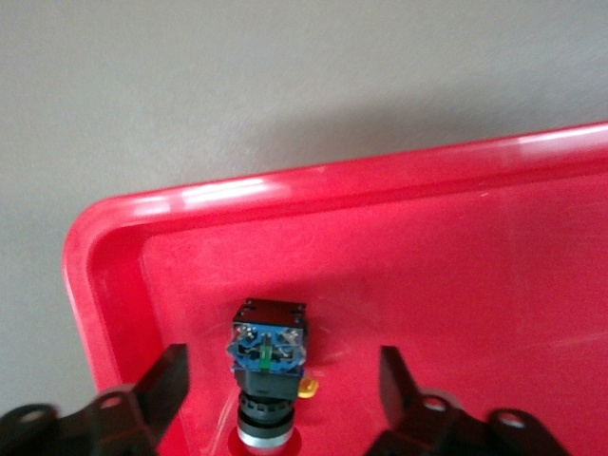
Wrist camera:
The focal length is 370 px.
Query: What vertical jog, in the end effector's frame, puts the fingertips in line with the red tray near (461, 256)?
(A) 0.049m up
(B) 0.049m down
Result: A
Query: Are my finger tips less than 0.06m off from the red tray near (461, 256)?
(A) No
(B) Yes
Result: A
